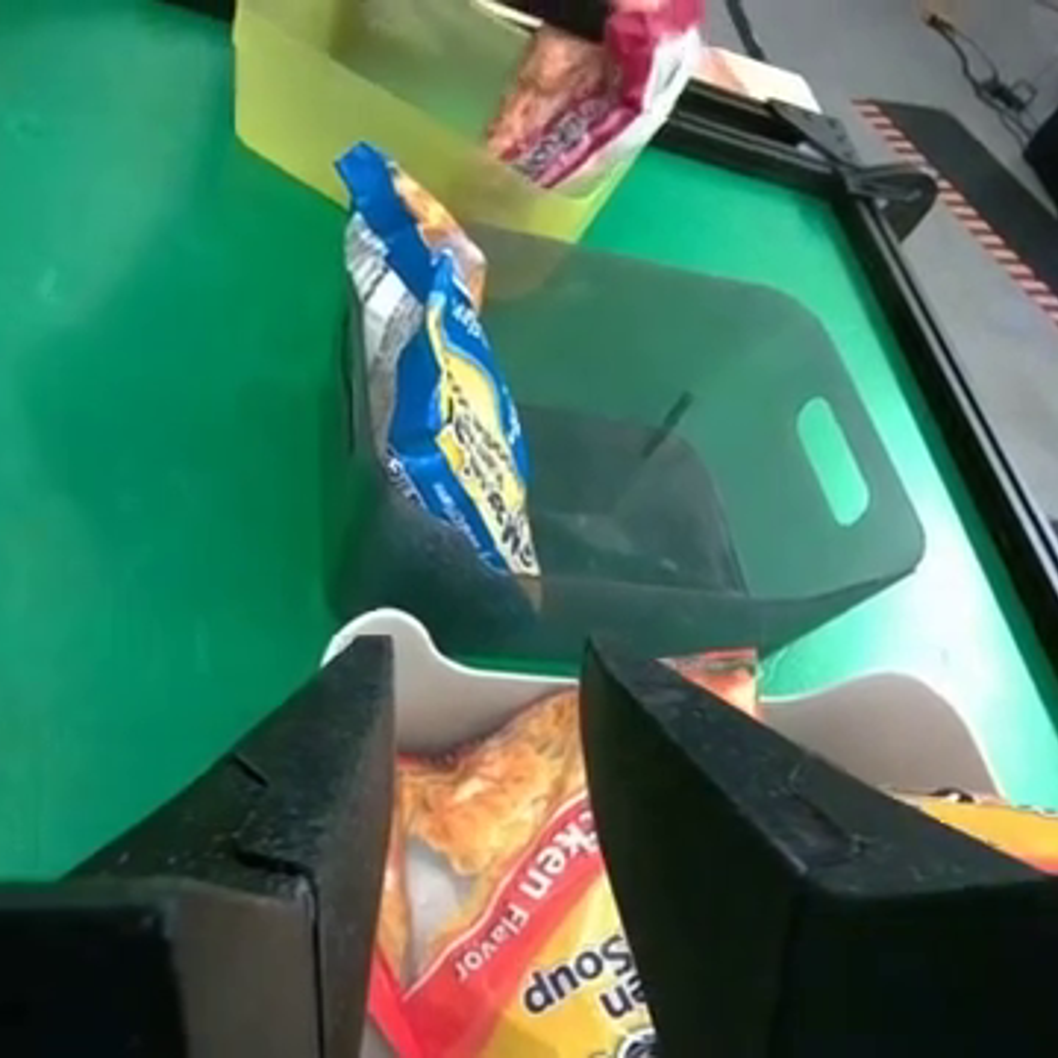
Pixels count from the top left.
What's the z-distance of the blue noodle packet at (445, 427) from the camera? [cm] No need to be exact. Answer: 26
